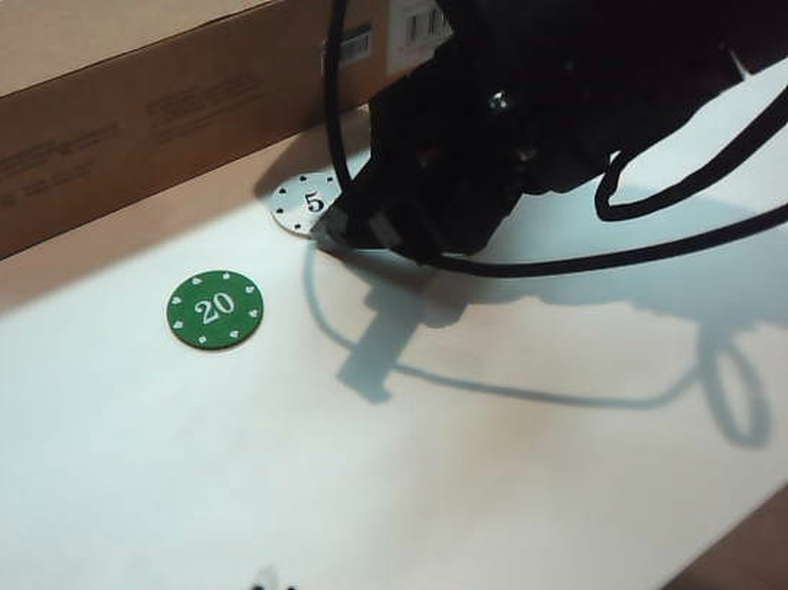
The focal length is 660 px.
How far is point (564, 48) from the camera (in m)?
0.175
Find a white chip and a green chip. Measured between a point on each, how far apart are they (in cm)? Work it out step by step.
White chip: pixel (304, 201), depth ~ 29.6 cm
Green chip: pixel (214, 313), depth ~ 26.1 cm
Offset in the image plane ~ 6.2 cm
Depth offset = 29.6 - 26.1 = 3.5 cm
Total distance = sqrt(offset in the image plane**2 + depth offset**2) = sqrt(6.2**2 + 3.5**2) = 7.1 cm
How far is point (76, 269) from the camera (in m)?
0.275
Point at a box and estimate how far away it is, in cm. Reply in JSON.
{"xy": [105, 116], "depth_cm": 26.0}
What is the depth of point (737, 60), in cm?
16.7
